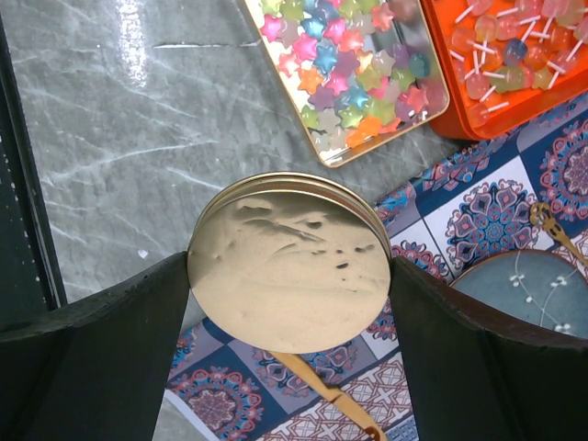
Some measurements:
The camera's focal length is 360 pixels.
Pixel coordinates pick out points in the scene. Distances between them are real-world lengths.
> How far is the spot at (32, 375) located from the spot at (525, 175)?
Approx. 41.5 cm
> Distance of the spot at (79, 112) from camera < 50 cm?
Yes
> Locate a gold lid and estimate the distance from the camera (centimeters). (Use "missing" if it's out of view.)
(289, 262), 13.4 cm
